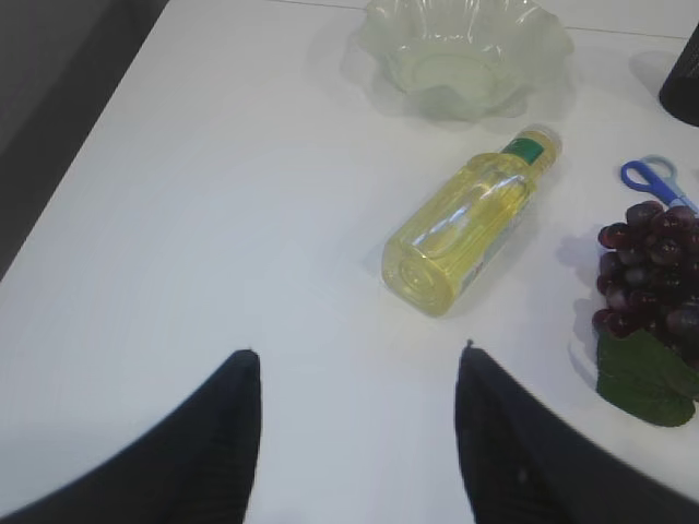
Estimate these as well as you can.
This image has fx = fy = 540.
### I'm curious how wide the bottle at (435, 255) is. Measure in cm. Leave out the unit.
6

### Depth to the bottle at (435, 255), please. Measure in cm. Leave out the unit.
37

